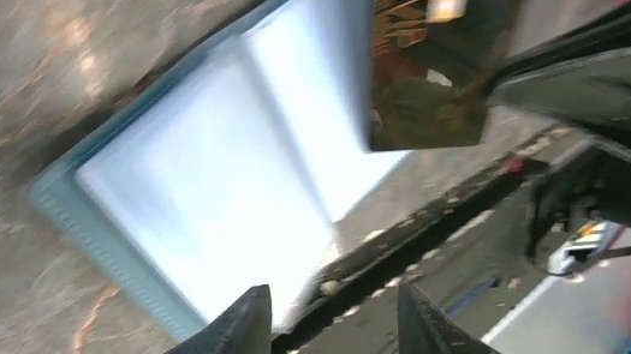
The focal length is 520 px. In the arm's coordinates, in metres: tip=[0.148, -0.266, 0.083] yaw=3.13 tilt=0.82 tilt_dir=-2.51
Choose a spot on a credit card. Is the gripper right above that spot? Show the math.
Credit card: at (446, 18)
Going straight down, the gripper lands at: (224, 229)
Gap right in the picture: about 0.069 m
Gap up in the picture: about 0.072 m
Picture right, in the arm's axes = (cos(yaw), sin(yaw)) = (cos(3.13), sin(3.13)) = (-1.000, 0.012)
Picture up, in the arm's axes = (-sin(yaw), cos(yaw)) = (-0.012, -1.000)
Move = gap right * picture right + gap up * picture up = 0.069 * (-1.000, 0.012) + 0.072 * (-0.012, -1.000) = (-0.070, -0.071) m
New position = tip + move = (0.148, -0.266) + (-0.070, -0.071) = (0.078, -0.337) m
Length of the move = sqrt((-0.070)^2 + (-0.071)^2) = 0.100 m
Lined up (within 0.02 m)? 0.100 >= 0.02, so no
